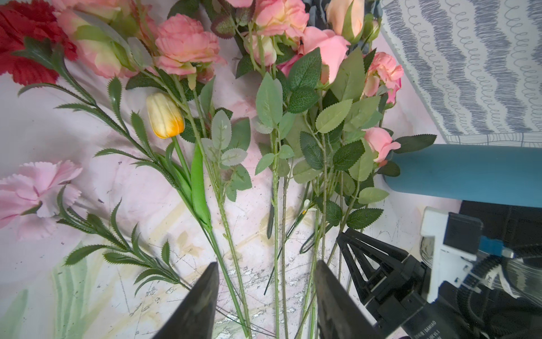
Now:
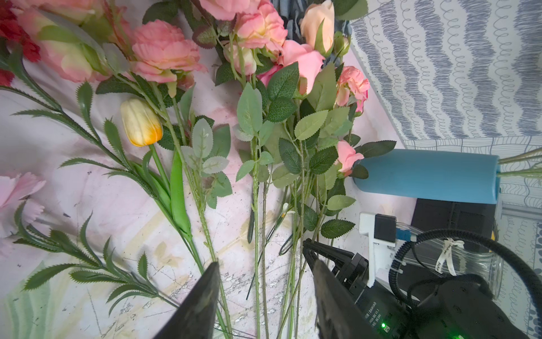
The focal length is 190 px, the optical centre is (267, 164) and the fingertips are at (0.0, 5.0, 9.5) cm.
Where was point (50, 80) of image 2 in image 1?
[87, 78]
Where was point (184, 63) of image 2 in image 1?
[203, 55]
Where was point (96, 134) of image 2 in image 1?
[125, 126]
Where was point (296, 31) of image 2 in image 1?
[322, 16]
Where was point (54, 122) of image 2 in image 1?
[89, 115]
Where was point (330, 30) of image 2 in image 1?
[360, 12]
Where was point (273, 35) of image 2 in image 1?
[293, 20]
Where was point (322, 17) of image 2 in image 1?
[351, 0]
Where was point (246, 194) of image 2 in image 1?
[266, 189]
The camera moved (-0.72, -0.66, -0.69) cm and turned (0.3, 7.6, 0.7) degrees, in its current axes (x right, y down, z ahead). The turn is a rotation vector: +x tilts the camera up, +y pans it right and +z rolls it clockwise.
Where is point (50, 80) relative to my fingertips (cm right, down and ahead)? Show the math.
In image 1: (87, 78)
Lens distortion: small
Without the rotation = (87, 78) rotated by (-0.3, -7.6, -0.7) degrees = (31, 69)
Shift in x = 31 - 50 = -19 px
Pixels from centre = 31 - 267 = -236 px
Depth = (focal length * move right - pixels from centre * move ahead) / shift = (190 * (-0.72) - (-236) * (-0.69)) / (-19) = (-136.8 - 162.84) / (-19) = -299.64 / (-19) = 15.8 cm
Right of the camera ≈ -18.0 cm
Down from the camera ≈ -6.6 cm
Offset = (right, down, depth) - fingertips = (-18.0, -6.6, 15.8) - (0.0, 5.0, 9.5) = (-18.0, -11.6, 6.3) cm
Is that point where the fingertips would close? no
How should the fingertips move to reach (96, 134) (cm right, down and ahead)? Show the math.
In image 1: (125, 126)
Lens distortion: small
Without the rotation = (125, 126) rotated by (-0.3, -7.6, -0.7) degrees = (81, 125)
Shift in x = 81 - 96 = -15 px
Pixels from centre = 81 - 267 = -186 px
Depth = (focal length * move right - pixels from centre * move ahead) / shift = (190 * (-0.72) - (-186) * (-0.69)) / (-15) = (-136.8 - 128.34) / (-15) = -265.14 / (-15) = 17.7 cm
Right of the camera ≈ -15.9 cm
Down from the camera ≈ -2.6 cm
Offset = (right, down, depth) - fingertips = (-15.9, -2.6, 17.7) - (0.0, 5.0, 9.5) = (-15.9, -7.6, 8.2) cm
Is that point where the fingertips would close? no
